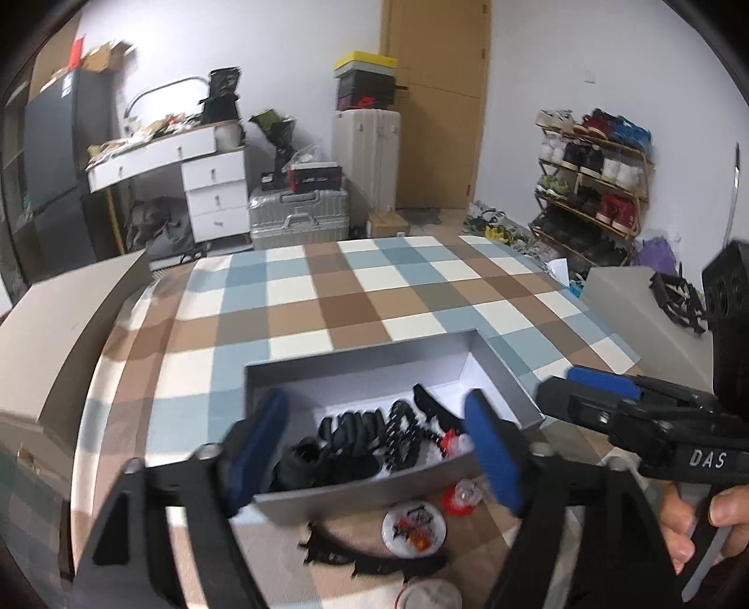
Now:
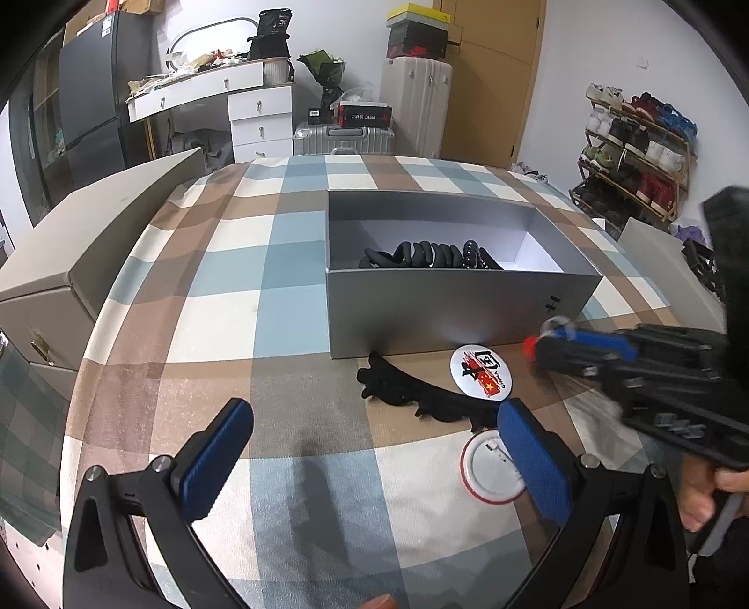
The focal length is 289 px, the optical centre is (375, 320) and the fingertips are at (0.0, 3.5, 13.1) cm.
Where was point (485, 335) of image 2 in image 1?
[419, 492]
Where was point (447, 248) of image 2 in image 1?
[371, 417]
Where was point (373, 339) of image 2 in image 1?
[310, 512]
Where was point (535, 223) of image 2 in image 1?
[476, 345]
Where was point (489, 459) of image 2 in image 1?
[419, 602]
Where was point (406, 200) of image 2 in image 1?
[335, 355]
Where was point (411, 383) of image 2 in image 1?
[346, 553]
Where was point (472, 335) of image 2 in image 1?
[405, 496]
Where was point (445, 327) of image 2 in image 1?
[376, 499]
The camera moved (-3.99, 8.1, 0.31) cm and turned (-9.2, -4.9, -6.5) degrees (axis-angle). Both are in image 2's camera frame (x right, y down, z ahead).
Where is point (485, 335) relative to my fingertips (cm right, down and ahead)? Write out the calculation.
Match in image 1: (419, 492)
Lens distortion: too large to triangulate
Estimated depth ≈ 17.5 cm
Right of the camera ≈ 7.1 cm
Down from the camera ≈ 1.0 cm
From the fingertips = (right, down, depth) − fingertips = (7.1, 1.0, 17.5) − (0.0, 3.5, 13.1) = (7.1, -2.5, 4.4) cm
Would closing now pinch that exact spot? no
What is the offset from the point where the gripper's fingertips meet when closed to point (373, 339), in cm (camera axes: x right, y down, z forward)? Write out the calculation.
Match in image 1: (310, 512)
Lens distortion: too large to triangulate
Estimated depth ≈ 16.0 cm
Right of the camera = (x − centre x) × depth / focal length = (373 − 375) × 16.0 / 289 = -0.1 cm
Down from the camera = (y − centre y) × depth / focal length = (339 − 320) × 16.0 / 289 = 1.1 cm
From the fingertips = (right, down, depth) − fingertips = (-0.1, 1.1, 16.0) − (0.0, 3.5, 13.1) = (-0.1, -2.4, 2.9) cm
Would closing now pinch that exact spot? no
